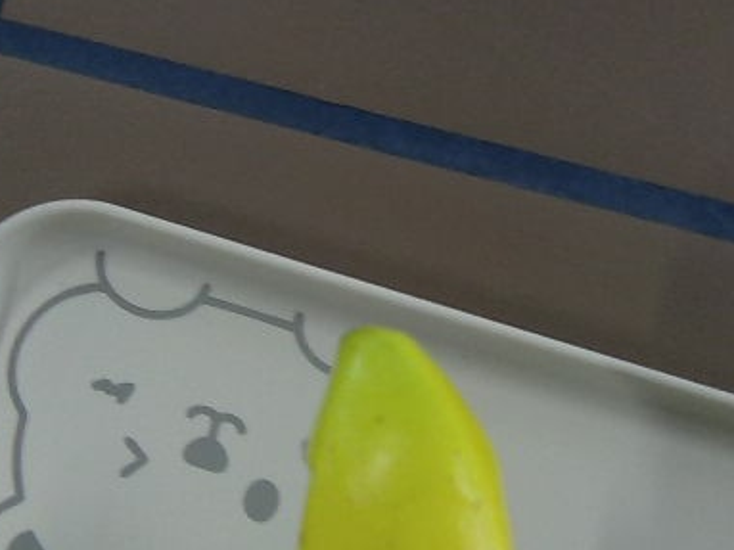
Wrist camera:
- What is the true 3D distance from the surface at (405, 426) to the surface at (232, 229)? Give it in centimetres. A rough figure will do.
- Just about 11 centimetres.
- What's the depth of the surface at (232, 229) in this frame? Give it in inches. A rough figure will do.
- Around 9 inches.
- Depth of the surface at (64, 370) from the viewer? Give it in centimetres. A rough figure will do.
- Around 23 centimetres.
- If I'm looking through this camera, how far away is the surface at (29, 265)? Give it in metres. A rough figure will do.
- The depth is 0.23 metres.
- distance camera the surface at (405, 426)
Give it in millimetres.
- About 139 millimetres.
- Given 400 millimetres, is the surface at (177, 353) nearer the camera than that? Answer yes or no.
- yes
